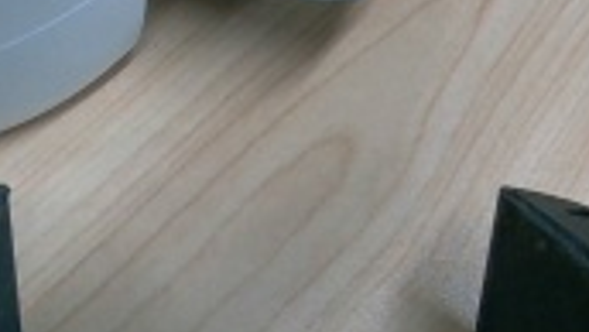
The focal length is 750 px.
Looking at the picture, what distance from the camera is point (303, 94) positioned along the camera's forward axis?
0.13 meters

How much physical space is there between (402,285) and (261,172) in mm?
28

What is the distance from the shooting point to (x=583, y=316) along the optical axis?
78 millimetres

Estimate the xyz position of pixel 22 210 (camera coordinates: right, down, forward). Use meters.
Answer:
(-0.042, 0.007, 0.111)

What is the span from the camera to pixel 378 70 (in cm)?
13.3

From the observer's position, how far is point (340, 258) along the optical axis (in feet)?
0.37

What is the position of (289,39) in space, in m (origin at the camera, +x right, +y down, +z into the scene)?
(-0.001, -0.022, 0.135)

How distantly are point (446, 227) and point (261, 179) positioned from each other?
2.9 centimetres

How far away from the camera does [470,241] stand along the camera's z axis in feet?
0.38

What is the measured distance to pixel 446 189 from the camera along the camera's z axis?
4.79 inches

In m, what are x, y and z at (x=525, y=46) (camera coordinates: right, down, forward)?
(0.040, -0.020, 0.140)

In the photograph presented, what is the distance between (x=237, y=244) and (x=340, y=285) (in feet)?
0.05

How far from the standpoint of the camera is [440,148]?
126mm

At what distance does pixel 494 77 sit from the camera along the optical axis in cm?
13.5

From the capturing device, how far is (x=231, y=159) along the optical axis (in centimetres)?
12.0

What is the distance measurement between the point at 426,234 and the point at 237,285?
0.03 metres

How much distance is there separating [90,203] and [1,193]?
2.3cm

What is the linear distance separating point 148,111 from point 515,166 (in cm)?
6.0
